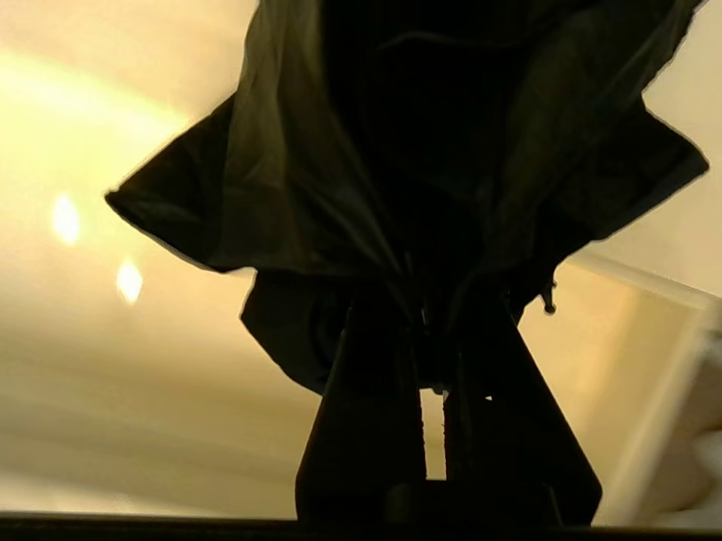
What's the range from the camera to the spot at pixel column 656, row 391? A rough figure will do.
Approx. 37 cm
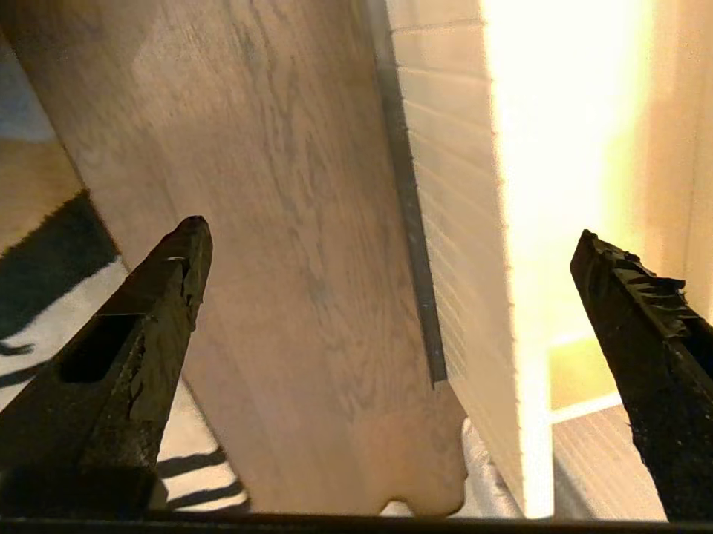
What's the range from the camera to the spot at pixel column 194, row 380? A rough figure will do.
Approx. 71 cm
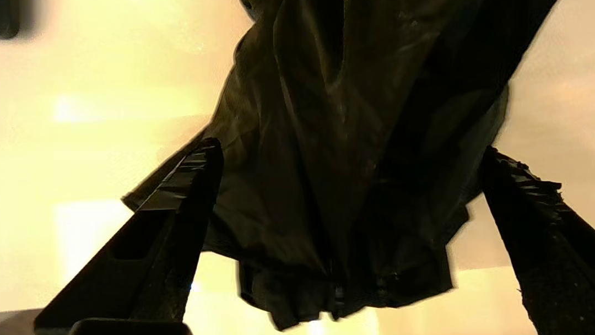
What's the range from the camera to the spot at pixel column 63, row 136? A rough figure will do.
Approx. 21 cm
